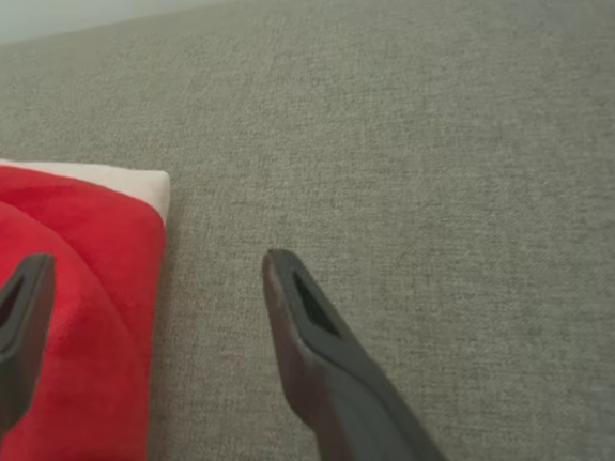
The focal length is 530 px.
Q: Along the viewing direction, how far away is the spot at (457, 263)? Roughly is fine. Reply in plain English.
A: In camera coordinates, the spot at (457, 263) has a depth of 6 in.
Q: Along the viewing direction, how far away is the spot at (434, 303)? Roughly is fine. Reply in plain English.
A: In camera coordinates, the spot at (434, 303) has a depth of 5 in.
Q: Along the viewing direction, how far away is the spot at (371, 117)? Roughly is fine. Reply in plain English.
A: In camera coordinates, the spot at (371, 117) has a depth of 7 in.
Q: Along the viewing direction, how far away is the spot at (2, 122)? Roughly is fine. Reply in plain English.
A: In camera coordinates, the spot at (2, 122) has a depth of 8 in.
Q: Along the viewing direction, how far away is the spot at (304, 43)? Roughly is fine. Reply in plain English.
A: In camera coordinates, the spot at (304, 43) has a depth of 9 in.
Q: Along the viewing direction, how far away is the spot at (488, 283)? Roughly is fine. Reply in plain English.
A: In camera coordinates, the spot at (488, 283) has a depth of 6 in.
